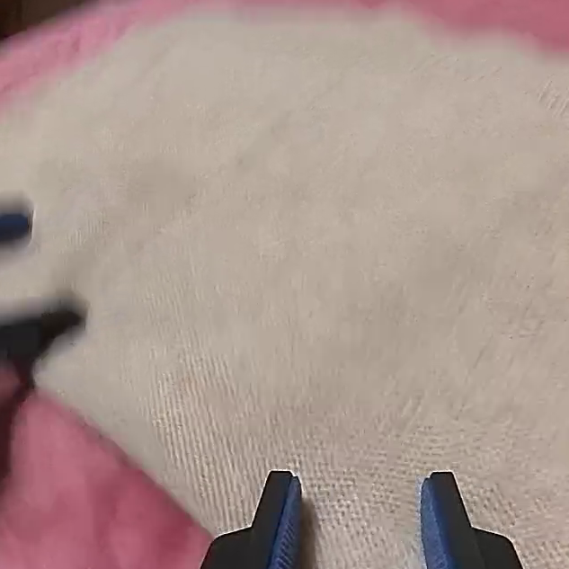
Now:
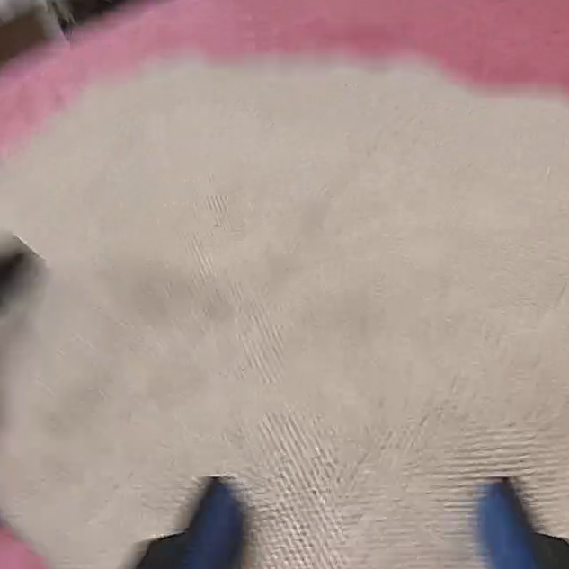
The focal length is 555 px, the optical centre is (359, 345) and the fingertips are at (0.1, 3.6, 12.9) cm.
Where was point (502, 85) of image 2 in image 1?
[502, 39]
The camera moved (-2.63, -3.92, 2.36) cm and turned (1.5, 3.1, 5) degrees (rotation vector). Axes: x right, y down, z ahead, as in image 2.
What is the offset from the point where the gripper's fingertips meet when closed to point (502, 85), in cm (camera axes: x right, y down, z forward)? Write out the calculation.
Same point in image 1: (502, 39)
Lens distortion: large, but it has little effect on this depth
Corrected for the turn = (502, 39) rotated by (-1.5, -3.1, -5) degrees = (443, 51)
Shift in x = 443 − 502 = -59 px
Pixels from centre = 443 − 359 = 84 px
Depth = (focal length × move right − pixels from centre × move ahead) ÷ shift = (555 × (-2.63) − 84 × 2.36) ÷ (-59) = (-1459.65 − 198.24) ÷ (-59) = -1657.89 ÷ (-59) = 28.1 cm
Right of the camera ≈ 8.1 cm
Down from the camera ≈ -14.6 cm
From the fingertips = (right, down, depth) − fingertips = (8.1, -14.6, 28.1) − (0.1, 3.6, 12.9) = (8.0, -18.2, 15.2) cm
Is that point where the fingertips would close? no
